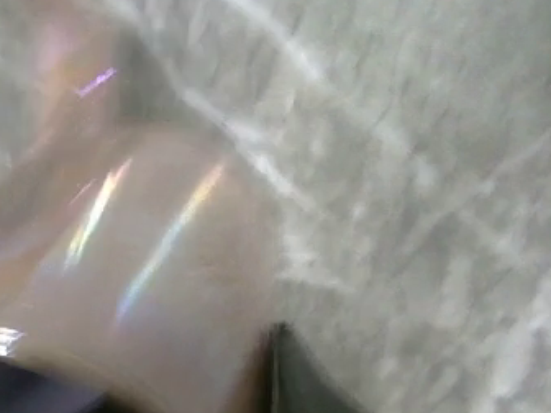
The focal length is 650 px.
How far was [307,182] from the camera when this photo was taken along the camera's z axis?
0.19 metres

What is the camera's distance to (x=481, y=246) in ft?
0.64

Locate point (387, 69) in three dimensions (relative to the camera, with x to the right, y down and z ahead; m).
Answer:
(0.030, -0.037, 0.179)

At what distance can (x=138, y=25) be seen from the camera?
0.586 feet

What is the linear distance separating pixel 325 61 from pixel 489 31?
0.04 meters

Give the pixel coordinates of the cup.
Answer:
[53, 248]

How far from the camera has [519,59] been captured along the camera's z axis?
0.577 ft

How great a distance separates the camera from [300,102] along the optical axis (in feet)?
0.60

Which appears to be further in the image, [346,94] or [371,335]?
[371,335]

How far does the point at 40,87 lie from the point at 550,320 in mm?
170

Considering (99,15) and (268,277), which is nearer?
(99,15)

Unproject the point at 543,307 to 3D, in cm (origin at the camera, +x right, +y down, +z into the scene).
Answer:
(8.4, 3.2, 20.1)

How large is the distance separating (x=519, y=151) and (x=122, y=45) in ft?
0.38

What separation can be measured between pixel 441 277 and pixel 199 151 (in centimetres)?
8.4

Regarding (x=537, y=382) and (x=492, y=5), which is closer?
(x=492, y=5)

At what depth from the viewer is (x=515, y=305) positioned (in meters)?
0.20

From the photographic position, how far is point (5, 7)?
0.583 feet

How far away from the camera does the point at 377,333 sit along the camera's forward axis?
208mm
